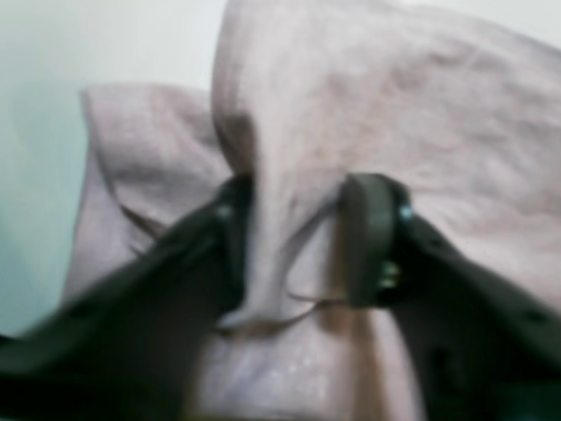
depth reading for the surface at (510, 84) (centimetres) = 12.2
est. distance the surface at (461, 140) to the surface at (550, 81) (centimetres) = 4.7
sensor-to-surface at (239, 116) distance (centimetres) = 11.1
the surface at (260, 233) z distance from camera (centimetres) = 10.8
the surface at (550, 81) depth estimate (centimetres) = 12.3
3D distance between the surface at (509, 51) and the surface at (239, 116) (centimetres) = 11.3
